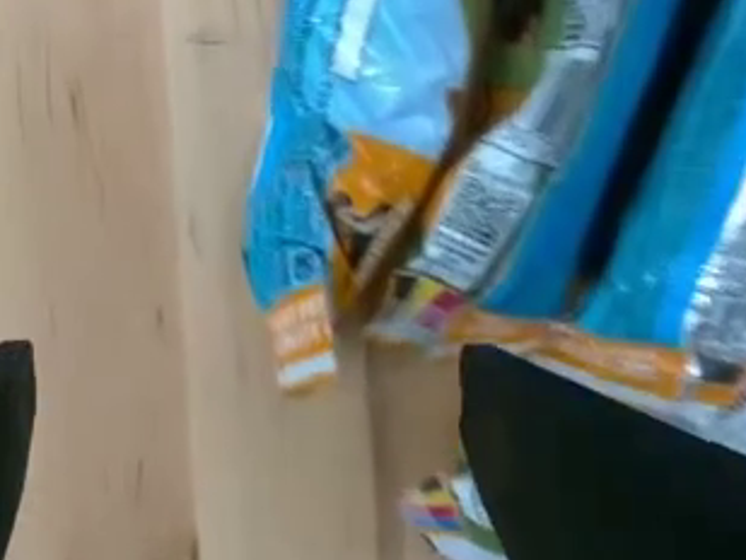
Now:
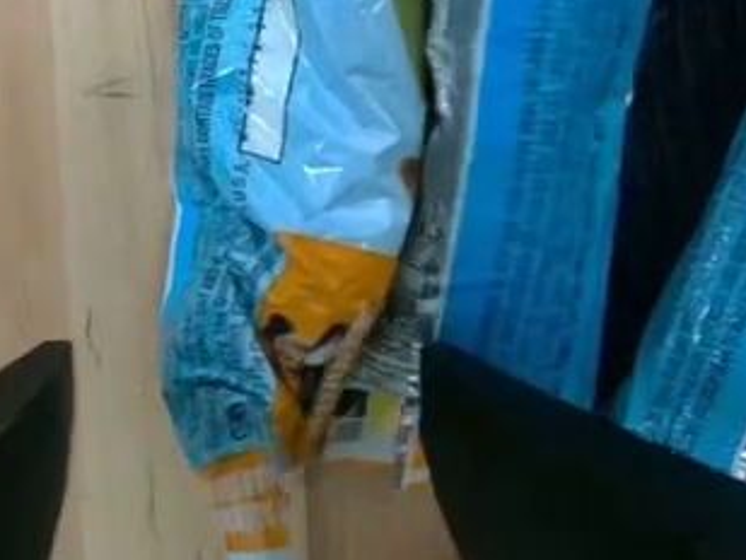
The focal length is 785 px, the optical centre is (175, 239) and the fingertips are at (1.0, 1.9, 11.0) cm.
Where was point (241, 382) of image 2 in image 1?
[307, 239]
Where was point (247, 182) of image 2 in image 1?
[329, 95]
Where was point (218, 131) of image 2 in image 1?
[311, 57]
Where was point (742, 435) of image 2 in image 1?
[696, 280]
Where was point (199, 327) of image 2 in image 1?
[278, 199]
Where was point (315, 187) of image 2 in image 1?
[380, 102]
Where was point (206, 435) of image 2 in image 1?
[274, 278]
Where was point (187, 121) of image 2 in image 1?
[287, 49]
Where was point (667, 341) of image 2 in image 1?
[644, 209]
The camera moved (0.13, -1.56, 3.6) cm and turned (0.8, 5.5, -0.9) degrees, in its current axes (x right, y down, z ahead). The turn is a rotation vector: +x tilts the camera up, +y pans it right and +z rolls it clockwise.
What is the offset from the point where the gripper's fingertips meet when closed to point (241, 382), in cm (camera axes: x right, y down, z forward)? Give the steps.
Same point in image 1: (307, 239)
Lens distortion: small
Without the rotation = (307, 239) rotated by (-0.8, -5.5, 0.9) degrees = (230, 251)
Shift in y = 251 - 382 = -131 px
Pixels from centre = 251 - 239 = 12 px
Depth = (focal length · move down - pixels from centre · move ahead) / shift = (785 · (-1.56) - 12 · 3.6) / (-131) = (-1224.6 - 43.2) / (-131) = -1267.8 / (-131) = 9.7 cm
Right of the camera = (x - centre x) · depth / focal length = (241 - 175) · 9.7 / 785 = 0.8 cm
Down from the camera = (y - centre y) · depth / focal length = (382 - 239) · 9.7 / 785 = 1.8 cm
Offset = (right, down, depth) - fingertips = (0.8, 1.8, 9.7) - (1.0, 1.9, 11.0) = (-0.2, -0.1, -1.3) cm
Between the fingers? yes
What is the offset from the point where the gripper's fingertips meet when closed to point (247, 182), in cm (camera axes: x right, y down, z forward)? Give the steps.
Same point in image 1: (329, 95)
Lens distortion: small
Without the rotation = (329, 95) rotated by (-0.8, -5.5, 0.9) degrees = (254, 110)
Shift in y = 110 - 182 = -72 px
Pixels from centre = 110 - 239 = -129 px
Depth = (focal length · move down - pixels from centre · move ahead) / shift = (785 · (-1.56) - (-129) · 3.6) / (-72) = (-1224.6 - (-464.4)) / (-72) = -760.2 / (-72) = 10.6 cm
Right of the camera = (x - centre x) · depth / focal length = (247 - 175) · 10.6 / 785 = 1.0 cm
Down from the camera = (y - centre y) · depth / focal length = (182 - 239) · 10.6 / 785 = -0.8 cm
Offset = (right, down, depth) - fingertips = (1.0, -0.8, 10.6) - (1.0, 1.9, 11.0) = (0.0, -2.7, -0.4) cm
Between the fingers? no
